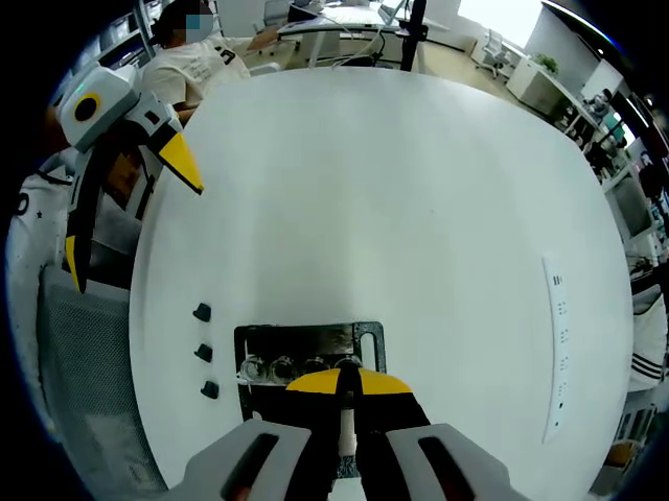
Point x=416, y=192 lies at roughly 243 millimetres from the camera.
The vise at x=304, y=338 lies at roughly 152 millimetres from the camera.
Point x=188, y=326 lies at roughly 190 millimetres from the camera.
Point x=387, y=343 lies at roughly 195 millimetres from the camera.
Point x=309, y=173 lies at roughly 245 millimetres from the camera.
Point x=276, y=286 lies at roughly 207 millimetres from the camera.
